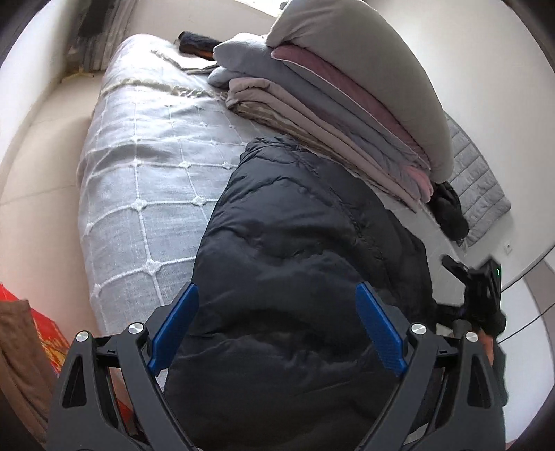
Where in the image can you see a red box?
(45, 333)

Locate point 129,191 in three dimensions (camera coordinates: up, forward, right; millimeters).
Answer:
(40, 201, -167)

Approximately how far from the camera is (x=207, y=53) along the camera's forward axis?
26.59 inches

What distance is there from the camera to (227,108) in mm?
491

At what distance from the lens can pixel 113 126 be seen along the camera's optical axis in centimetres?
24.4

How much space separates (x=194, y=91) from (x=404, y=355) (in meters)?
0.628

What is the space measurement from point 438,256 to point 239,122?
0.916 meters

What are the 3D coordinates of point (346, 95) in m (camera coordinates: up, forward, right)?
(0.358, 0.481, 0.192)

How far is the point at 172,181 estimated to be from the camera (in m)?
0.247

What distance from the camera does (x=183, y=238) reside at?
209 millimetres

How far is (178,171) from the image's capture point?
26.2cm

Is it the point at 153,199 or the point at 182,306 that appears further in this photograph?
the point at 153,199

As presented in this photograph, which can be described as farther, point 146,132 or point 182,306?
point 146,132

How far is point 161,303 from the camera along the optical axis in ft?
0.523

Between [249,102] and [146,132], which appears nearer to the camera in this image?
[146,132]

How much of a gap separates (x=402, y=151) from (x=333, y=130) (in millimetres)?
283

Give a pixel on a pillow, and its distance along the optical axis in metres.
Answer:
(361, 69), 0.414 metres

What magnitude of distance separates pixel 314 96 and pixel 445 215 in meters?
1.143

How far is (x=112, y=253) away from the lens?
0.163 metres

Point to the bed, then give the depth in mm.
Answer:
(146, 180), 222 mm
